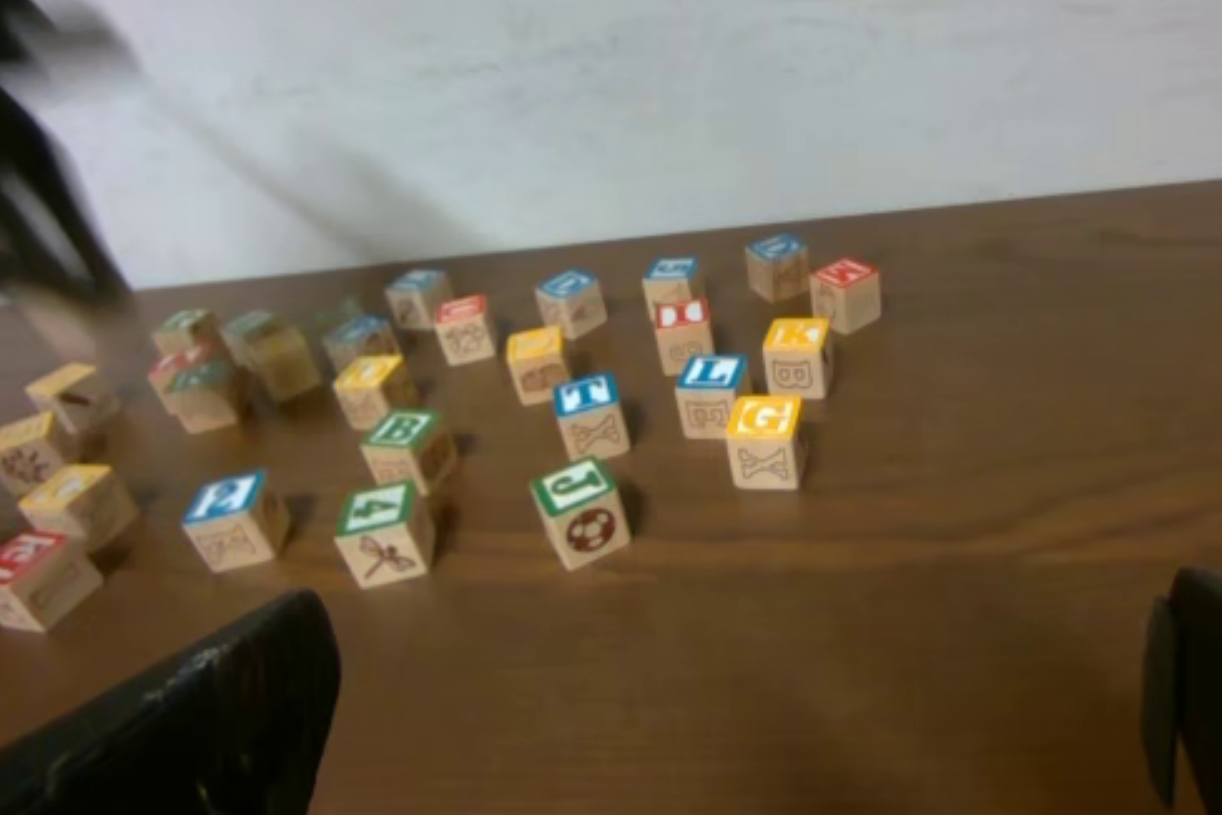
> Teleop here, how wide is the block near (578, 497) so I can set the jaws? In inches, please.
1.2 inches.
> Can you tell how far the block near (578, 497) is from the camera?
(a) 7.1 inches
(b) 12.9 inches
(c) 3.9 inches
b
